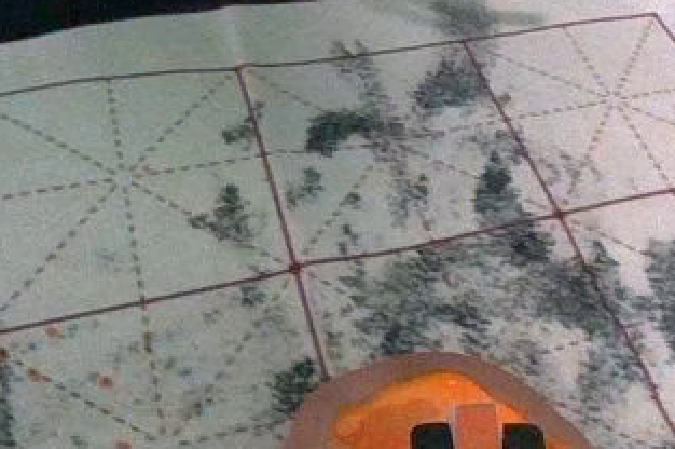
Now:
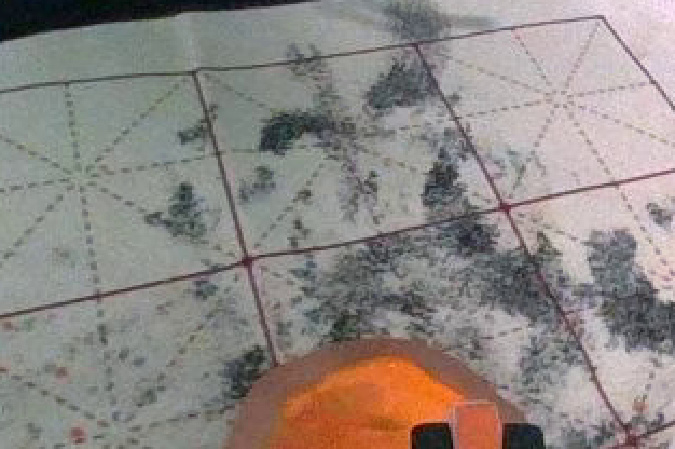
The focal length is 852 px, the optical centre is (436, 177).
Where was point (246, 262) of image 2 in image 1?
[294, 268]
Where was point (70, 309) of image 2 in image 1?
[114, 316]
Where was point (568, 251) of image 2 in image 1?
[625, 261]
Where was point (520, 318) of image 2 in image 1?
[577, 331]
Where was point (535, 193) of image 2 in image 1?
[591, 199]
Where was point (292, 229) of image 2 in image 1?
[341, 235]
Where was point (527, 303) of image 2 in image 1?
[584, 315]
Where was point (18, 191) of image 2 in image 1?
[60, 191]
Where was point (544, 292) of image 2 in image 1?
[601, 304]
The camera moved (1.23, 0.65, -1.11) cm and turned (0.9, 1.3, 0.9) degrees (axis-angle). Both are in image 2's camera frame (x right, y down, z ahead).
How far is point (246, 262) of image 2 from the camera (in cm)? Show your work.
Same point in image 1: (294, 268)
Lens distortion: small
Corrected for the turn = (294, 268) rotated by (-0.9, -1.3, -0.9) degrees = (275, 284)
Shift in x = 275 − 246 = 29 px
Pixels from centre = 275 − 436 = -161 px
Depth = (focal length × move right − pixels from centre × move ahead) ÷ shift = (852 × 1.23 − (-161) × (-1.11)) ÷ 29 = (1047.96 − 178.71) ÷ 29 = 869.25 ÷ 29 = 30.0 cm
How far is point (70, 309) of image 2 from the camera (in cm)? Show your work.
Same point in image 1: (114, 316)
Lens distortion: small
Corrected for the turn = (114, 316) rotated by (-0.9, -1.3, -0.9) degrees = (93, 336)
Shift in y = 336 − 309 = 27 px
Pixels from centre = 336 − 177 = 159 px
Depth = (focal length × move down − pixels from centre × move ahead) ÷ shift = (852 × 0.65 − 159 × (-1.11)) ÷ 27 = (553.8 − (-176.49)) ÷ 27 = 730.29 ÷ 27 = 27.0 cm
